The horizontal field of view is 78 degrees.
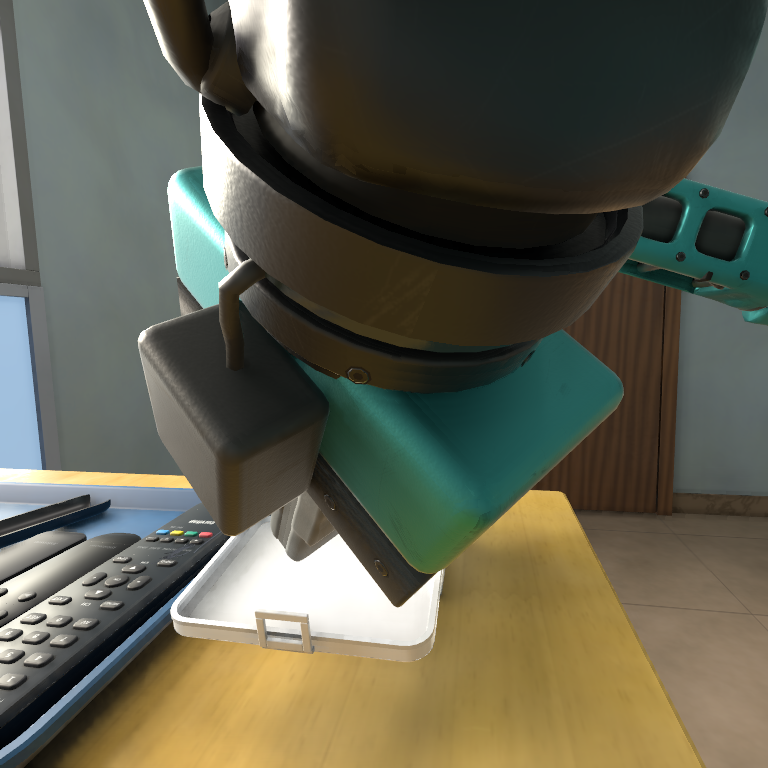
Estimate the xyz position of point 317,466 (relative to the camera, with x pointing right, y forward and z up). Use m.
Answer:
(-0.014, 0.102, -0.018)

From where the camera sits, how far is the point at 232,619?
19.4cm

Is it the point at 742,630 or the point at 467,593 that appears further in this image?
the point at 742,630

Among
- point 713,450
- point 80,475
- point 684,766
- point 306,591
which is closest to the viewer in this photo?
point 684,766

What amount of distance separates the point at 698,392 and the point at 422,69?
2623 millimetres

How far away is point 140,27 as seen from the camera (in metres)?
1.62

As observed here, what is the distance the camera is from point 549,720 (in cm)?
18.0

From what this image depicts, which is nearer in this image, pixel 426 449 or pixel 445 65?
pixel 445 65

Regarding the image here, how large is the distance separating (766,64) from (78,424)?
3.00m

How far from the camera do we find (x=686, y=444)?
2.25 m

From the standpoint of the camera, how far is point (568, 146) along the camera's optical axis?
0.05 meters

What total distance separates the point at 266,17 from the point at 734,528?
2666 mm

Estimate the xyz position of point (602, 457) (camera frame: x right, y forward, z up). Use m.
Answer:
(1.057, 2.288, -0.355)

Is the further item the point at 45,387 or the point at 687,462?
the point at 687,462

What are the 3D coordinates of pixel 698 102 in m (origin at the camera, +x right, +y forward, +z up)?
(0.036, 0.054, 0.032)

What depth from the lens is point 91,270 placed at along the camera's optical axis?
4.643ft

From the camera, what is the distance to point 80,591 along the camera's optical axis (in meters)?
0.23

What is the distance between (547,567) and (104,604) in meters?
0.24

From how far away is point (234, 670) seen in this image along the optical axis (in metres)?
0.21

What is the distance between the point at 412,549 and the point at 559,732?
5.79 inches

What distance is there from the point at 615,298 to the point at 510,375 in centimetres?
239.6

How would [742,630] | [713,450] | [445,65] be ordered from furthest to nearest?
[713,450], [742,630], [445,65]

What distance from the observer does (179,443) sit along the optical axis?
91 mm
